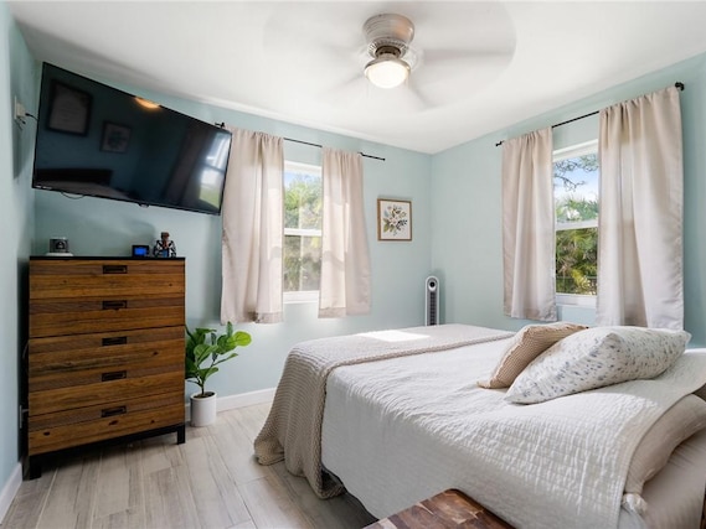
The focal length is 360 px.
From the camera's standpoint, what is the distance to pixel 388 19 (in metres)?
1.84

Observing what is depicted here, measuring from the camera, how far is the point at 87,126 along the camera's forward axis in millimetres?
2104

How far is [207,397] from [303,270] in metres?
1.33

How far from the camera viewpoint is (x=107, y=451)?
7.68ft

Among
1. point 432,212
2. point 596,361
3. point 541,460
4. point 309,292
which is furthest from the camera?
point 432,212

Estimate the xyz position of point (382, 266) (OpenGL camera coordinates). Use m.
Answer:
(0.32, -0.03, -3.84)

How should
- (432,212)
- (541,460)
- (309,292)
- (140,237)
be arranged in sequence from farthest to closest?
(432,212) → (309,292) → (140,237) → (541,460)

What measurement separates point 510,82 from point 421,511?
104 inches

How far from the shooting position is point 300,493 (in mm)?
1862

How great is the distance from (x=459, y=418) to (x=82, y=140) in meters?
2.40

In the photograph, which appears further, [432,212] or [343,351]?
[432,212]

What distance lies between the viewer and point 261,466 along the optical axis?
2.14 m

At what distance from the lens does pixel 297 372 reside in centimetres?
203

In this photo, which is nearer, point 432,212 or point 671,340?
point 671,340

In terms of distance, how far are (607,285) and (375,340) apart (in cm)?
166

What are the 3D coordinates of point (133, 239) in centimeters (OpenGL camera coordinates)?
(-160, 18, -272)

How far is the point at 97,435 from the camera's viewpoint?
7.07 ft

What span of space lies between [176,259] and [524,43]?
8.20 ft

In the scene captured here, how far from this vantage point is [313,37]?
81.4 inches

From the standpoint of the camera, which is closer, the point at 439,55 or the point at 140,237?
the point at 439,55

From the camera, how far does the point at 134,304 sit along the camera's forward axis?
88.8 inches

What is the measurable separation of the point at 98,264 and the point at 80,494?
1.20 meters

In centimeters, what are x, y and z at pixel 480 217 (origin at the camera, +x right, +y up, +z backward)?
(127, 47, -355)
